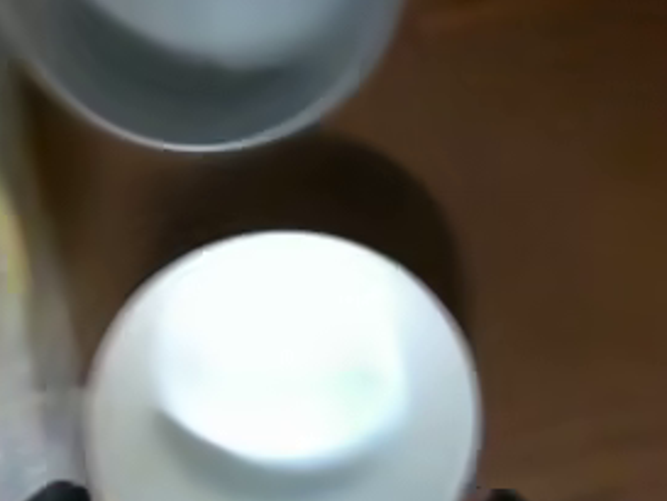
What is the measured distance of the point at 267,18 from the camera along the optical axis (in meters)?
0.27

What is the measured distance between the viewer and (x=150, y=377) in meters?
0.28

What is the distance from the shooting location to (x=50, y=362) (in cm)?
27.7

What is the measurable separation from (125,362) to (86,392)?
0.03 metres

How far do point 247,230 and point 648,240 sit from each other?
14.6 centimetres

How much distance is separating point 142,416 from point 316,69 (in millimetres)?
136

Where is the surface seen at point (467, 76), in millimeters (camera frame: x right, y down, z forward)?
(46, -61, 284)

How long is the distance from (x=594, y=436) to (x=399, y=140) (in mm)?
134

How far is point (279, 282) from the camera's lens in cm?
28.1

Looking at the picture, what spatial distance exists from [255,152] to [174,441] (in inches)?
4.24

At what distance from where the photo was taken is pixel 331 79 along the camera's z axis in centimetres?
27.1

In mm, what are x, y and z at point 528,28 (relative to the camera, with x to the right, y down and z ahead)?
(68, -78, 285)

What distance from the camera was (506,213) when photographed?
0.955ft

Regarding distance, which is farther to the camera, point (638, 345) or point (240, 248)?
point (638, 345)

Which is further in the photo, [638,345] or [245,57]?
[638,345]

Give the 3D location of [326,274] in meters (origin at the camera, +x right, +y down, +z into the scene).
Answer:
(-0.003, 0.009, 0.282)

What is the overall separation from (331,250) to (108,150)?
85 mm

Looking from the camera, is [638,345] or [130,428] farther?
[638,345]

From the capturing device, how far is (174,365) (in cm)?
28.1

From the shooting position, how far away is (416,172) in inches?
11.24

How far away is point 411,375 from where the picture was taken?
11.24 inches
